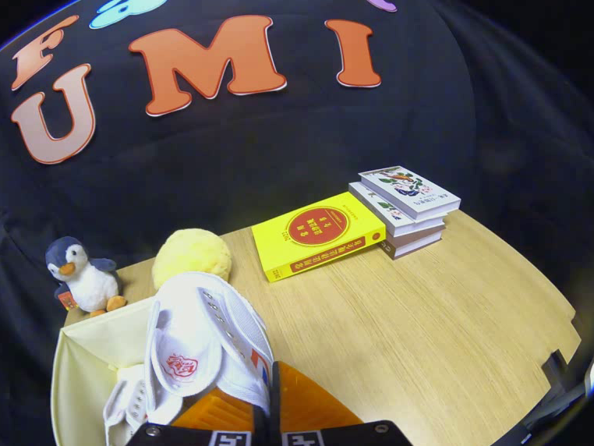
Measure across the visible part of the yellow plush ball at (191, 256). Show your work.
Real span ≈ 14.4 cm
Endpoints: (155, 261), (229, 251)
Span in pixels = √((229 − 155)² + (261 − 251)²) = 75 px
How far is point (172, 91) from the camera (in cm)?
46.3
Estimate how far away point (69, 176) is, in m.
0.554
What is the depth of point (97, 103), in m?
0.426
